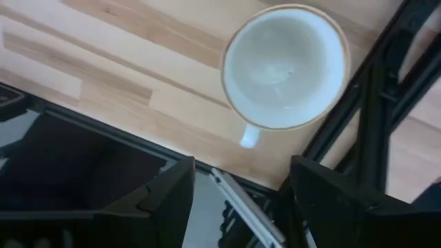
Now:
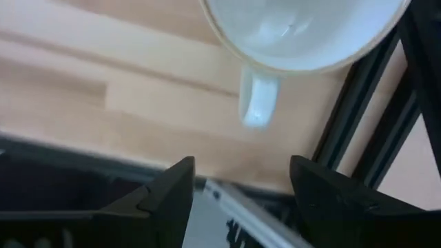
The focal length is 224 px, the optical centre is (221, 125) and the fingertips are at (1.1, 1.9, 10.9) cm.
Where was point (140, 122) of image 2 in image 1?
[171, 119]
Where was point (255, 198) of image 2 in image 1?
[246, 187]
